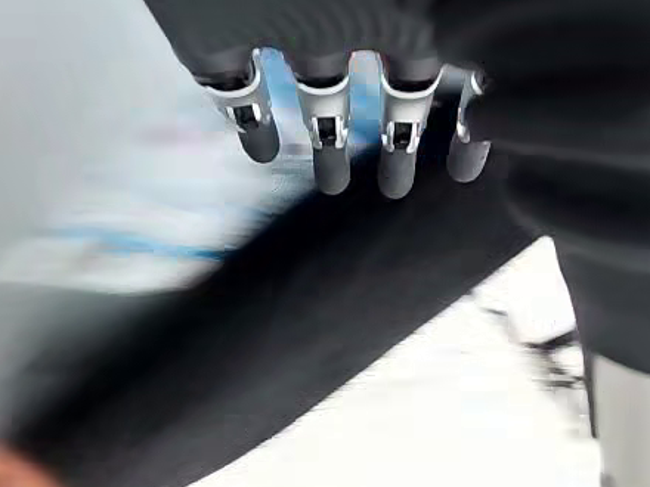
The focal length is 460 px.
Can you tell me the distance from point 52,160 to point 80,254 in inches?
2.59

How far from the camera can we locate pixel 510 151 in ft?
0.23

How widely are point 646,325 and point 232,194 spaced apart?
0.655 ft

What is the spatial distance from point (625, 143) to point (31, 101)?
0.18 m

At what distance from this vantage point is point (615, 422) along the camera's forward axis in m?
0.07

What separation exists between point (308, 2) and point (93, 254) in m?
0.21

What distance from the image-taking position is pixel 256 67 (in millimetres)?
112

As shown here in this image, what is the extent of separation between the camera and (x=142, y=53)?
163 millimetres

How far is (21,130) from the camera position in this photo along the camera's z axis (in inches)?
6.85

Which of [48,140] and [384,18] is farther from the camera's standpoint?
[48,140]

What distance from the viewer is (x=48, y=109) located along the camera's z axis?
0.558 feet

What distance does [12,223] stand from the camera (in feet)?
0.69

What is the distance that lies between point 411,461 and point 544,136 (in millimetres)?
1132

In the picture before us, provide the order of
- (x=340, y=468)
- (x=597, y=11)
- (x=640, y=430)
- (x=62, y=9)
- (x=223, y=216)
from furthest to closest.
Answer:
(x=340, y=468) → (x=223, y=216) → (x=62, y=9) → (x=640, y=430) → (x=597, y=11)

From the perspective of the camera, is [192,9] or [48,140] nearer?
[192,9]

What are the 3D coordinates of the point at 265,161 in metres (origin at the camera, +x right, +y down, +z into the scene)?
(-0.019, -0.026, 0.152)

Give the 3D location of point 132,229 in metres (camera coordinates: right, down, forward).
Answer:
(-0.093, -0.007, 0.236)

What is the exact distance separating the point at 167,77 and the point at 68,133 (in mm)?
42

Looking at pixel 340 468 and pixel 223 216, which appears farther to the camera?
pixel 340 468

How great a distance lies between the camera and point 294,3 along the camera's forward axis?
0.244ft

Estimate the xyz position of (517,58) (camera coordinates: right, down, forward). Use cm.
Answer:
(2.6, -2.5, 6.0)

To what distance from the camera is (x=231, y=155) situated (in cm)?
21.3

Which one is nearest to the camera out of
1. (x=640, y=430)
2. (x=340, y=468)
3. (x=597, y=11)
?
(x=597, y=11)
